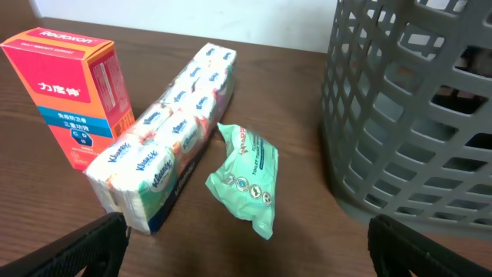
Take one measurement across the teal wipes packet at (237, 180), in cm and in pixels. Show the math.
True size ~ 6.5 cm
Edges: (208, 177), (274, 184)
Apparent size = sqrt((274 - 208)**2 + (184 - 177)**2) = 66 px
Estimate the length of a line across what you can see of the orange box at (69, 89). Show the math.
True size ~ 8.6 cm
Edges: (38, 108), (118, 61)
Apparent size = sqrt((118 - 38)**2 + (108 - 61)**2) = 93 px
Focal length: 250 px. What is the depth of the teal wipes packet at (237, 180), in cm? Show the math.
Depth = focal length * true size / apparent size = 250 * 6.5 / 66 = 24.6 cm
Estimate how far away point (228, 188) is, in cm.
22.6
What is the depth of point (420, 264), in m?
0.067
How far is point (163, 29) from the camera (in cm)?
58.5
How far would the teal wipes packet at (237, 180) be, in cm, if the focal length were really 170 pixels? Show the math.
Depth = focal length * true size / apparent size = 170 * 6.5 / 66 = 16.7 cm
